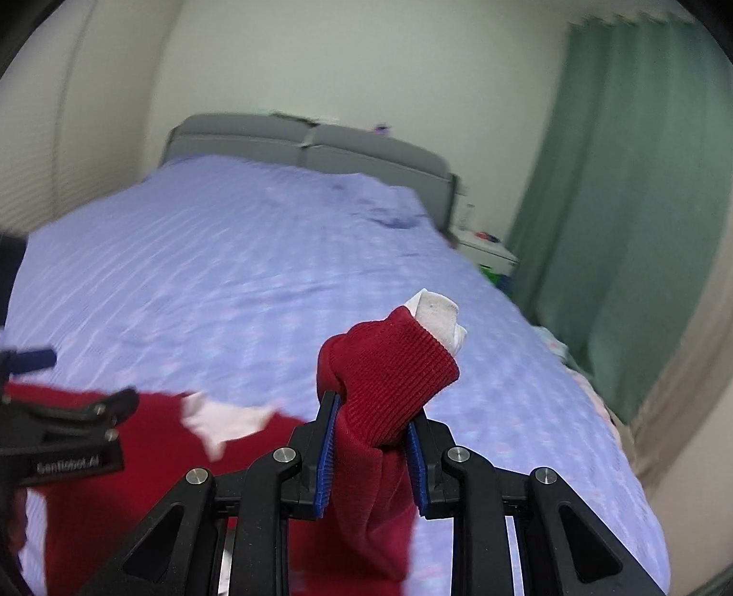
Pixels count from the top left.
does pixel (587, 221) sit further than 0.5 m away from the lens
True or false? true
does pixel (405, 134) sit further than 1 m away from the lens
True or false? true
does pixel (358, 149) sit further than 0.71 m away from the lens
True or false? true
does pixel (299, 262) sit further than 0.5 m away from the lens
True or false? true
